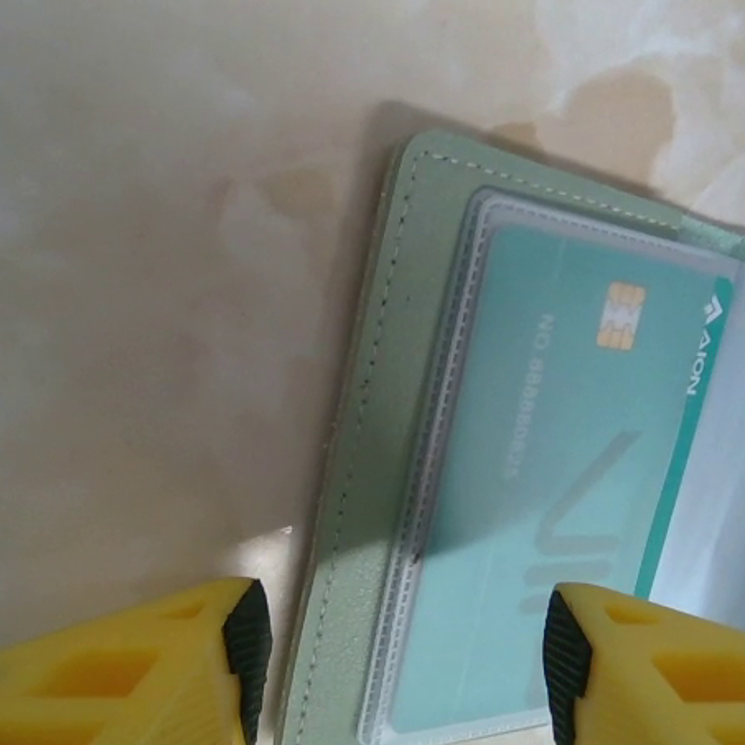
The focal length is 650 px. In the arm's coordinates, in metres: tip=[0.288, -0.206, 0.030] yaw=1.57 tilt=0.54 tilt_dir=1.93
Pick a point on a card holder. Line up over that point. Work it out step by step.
Card holder: at (363, 468)
Where the gripper would land: (368, 570)
Gap right in the picture: about 0.000 m
Gap up in the picture: about 0.016 m
Picture right, in the arm's axes = (cos(yaw), sin(yaw)) = (cos(1.57), sin(1.57)) = (0.001, 1.000)
Picture up, in the arm's axes = (-sin(yaw), cos(yaw)) = (-1.000, 0.001)
Move = gap right * picture right + gap up * picture up = 0.000 * (0.001, 1.000) + 0.016 * (-1.000, 0.001) = (-0.016, 0.000) m
Target = tip + move = (0.288, -0.206) + (-0.016, 0.000) = (0.272, -0.206) m
Length of the move = sqrt((-0.016)^2 + 0.000^2) = 0.016 m
Lined up to begin with (within 0.02 m)? 0.016 < 0.02, so yes
